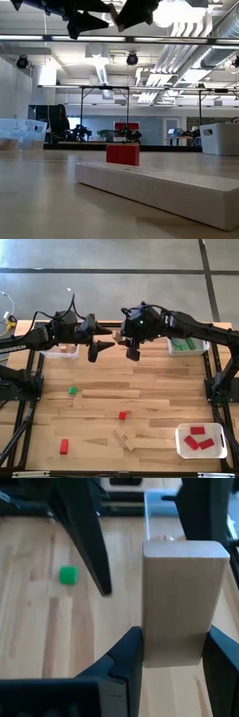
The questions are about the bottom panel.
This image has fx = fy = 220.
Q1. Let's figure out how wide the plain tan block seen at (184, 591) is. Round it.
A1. 1in

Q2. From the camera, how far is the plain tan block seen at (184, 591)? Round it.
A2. 3in, roughly.

